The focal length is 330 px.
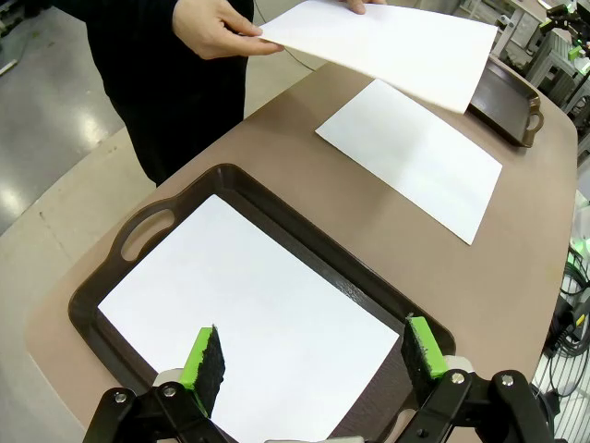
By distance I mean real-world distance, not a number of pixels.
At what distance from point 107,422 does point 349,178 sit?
447 mm

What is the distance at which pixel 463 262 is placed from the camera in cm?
44.1

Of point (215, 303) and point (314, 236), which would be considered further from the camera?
point (314, 236)

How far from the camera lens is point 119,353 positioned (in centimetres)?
32.6

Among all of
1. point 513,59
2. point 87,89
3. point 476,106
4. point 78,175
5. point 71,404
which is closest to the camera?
point 71,404

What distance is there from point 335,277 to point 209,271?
15.4 centimetres

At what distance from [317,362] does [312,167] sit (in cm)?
26.8

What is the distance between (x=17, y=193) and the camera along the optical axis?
1.372 metres

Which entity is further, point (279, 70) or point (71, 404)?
point (279, 70)

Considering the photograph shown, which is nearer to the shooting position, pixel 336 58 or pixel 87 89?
pixel 336 58

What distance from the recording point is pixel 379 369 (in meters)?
0.355

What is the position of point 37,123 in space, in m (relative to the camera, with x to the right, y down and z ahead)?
(-1.617, -0.637, 1.586)

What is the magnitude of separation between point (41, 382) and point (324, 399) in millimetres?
1401

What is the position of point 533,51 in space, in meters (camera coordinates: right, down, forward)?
(2.844, -2.093, 2.899)

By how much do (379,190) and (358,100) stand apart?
194 millimetres

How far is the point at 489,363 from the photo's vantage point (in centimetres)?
37.2

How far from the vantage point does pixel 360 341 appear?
36.8cm

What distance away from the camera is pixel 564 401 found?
1.575ft

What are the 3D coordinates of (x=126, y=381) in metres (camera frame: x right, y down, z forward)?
(-0.187, 0.173, 0.303)

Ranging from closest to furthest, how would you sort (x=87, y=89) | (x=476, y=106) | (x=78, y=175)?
1. (x=476, y=106)
2. (x=78, y=175)
3. (x=87, y=89)

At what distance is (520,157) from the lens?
1.896ft

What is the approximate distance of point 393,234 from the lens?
17.56 inches

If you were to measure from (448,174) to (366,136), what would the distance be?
153 mm
